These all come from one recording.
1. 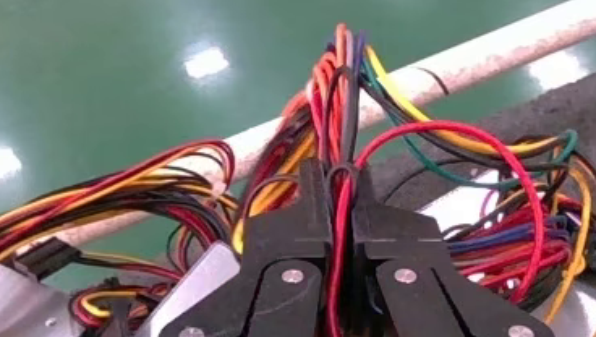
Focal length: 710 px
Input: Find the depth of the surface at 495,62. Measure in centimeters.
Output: roughly 45.7 cm
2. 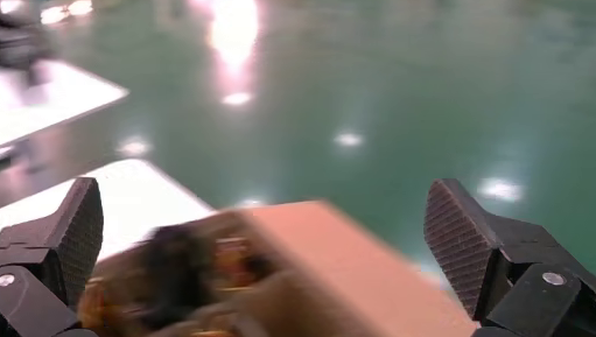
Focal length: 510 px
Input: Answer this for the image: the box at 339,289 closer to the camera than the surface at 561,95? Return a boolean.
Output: true
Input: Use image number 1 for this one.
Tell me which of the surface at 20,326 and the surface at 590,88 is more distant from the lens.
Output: the surface at 590,88
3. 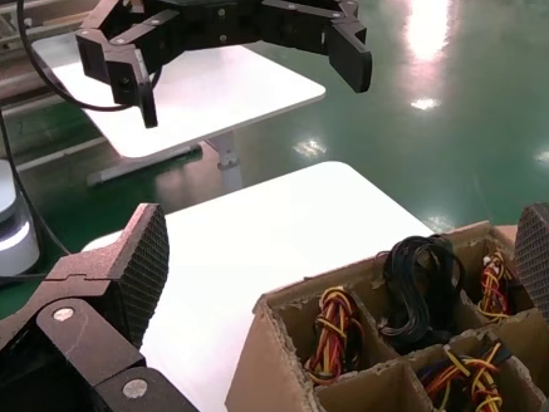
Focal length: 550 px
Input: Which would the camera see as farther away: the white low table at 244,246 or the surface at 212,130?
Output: the surface at 212,130
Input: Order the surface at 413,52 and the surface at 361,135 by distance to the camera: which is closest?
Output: the surface at 361,135
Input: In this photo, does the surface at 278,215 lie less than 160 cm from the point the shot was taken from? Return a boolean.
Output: true
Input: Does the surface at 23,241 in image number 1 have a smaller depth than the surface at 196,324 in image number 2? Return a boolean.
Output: true
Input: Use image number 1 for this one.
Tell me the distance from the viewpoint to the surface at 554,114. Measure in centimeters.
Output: roughly 50.9 cm
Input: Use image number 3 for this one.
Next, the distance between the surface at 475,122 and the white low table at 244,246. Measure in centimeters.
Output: roughly 194.7 cm
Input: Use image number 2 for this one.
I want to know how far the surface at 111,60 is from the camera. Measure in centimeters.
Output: roughly 328.8 cm
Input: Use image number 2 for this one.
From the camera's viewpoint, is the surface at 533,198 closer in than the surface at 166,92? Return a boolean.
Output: true
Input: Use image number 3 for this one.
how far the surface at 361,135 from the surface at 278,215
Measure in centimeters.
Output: roughly 161.2 cm
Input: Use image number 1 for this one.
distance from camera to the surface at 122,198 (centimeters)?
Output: roughly 29.1 cm
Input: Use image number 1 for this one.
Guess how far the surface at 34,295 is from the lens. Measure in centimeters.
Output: roughly 26.2 cm
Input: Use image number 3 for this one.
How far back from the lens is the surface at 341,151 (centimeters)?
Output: roughly 249.4 cm
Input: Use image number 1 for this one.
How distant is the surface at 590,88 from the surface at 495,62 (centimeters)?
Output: roughly 10.8 cm
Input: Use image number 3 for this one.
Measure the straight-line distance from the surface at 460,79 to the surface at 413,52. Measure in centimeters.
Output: roughly 46.9 cm
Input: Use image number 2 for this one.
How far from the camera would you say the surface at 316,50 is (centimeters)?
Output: roughly 351.8 cm
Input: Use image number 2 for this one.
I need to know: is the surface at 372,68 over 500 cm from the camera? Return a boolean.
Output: false
